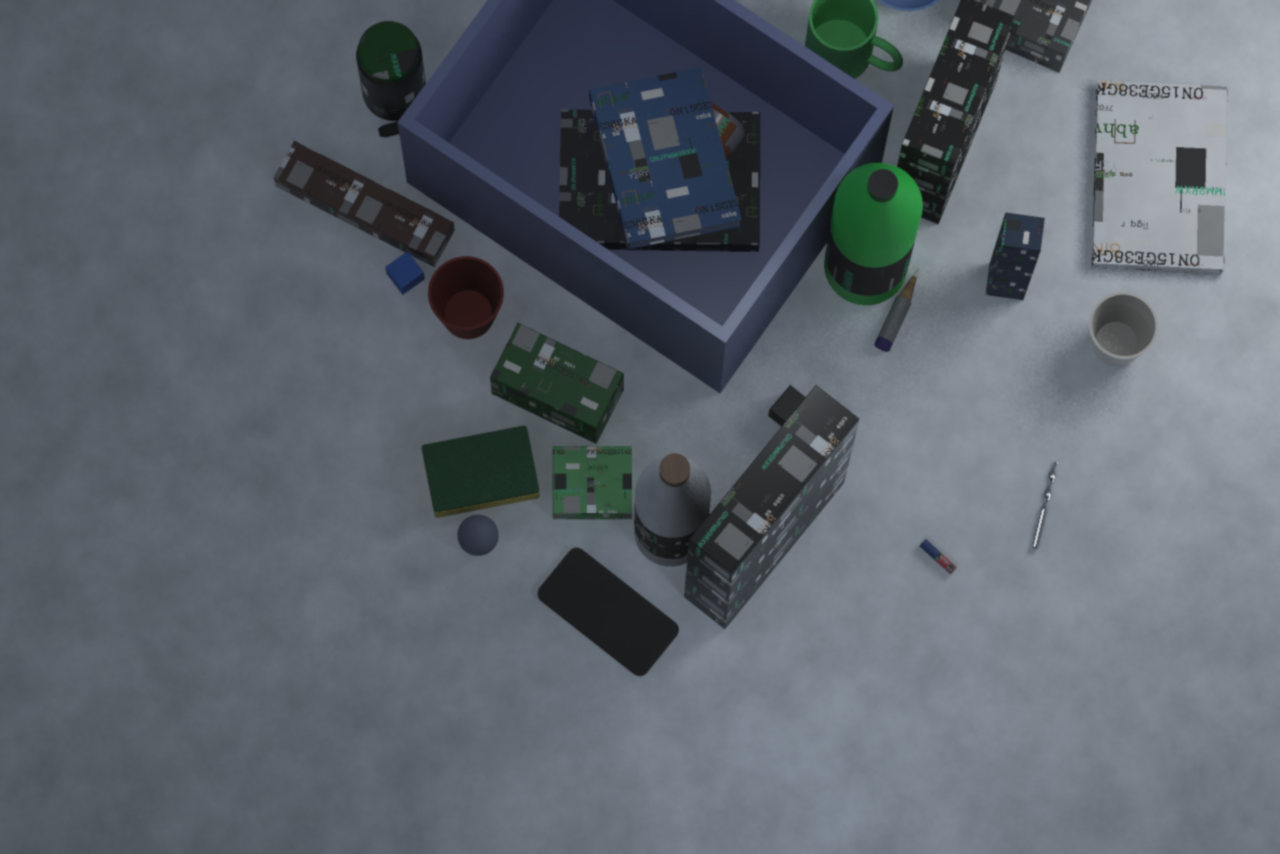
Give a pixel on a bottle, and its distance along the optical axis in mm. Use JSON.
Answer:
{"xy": [670, 508], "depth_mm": 4585}

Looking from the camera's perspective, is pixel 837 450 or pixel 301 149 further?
pixel 301 149

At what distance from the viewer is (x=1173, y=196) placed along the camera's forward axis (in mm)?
4867

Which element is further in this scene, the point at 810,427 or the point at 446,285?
the point at 446,285

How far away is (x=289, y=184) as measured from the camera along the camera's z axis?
484.7 centimetres

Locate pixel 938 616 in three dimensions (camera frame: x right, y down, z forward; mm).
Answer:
(307, 195, 4787)

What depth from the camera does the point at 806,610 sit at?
15.706 ft

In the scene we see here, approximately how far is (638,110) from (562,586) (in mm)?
496

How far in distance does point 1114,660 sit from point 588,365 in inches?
24.41

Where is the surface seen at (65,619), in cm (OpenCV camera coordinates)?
(-59.1, 19.8, 477.9)

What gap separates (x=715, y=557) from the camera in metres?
4.494

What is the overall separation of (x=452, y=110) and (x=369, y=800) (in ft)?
2.352

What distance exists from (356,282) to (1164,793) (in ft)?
3.252

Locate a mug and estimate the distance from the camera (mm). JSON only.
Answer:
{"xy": [848, 36], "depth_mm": 4921}

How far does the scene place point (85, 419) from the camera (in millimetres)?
4827

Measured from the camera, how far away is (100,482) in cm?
481.2

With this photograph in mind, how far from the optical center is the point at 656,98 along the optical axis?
15.679 feet

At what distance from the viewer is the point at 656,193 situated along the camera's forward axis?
4.745 m
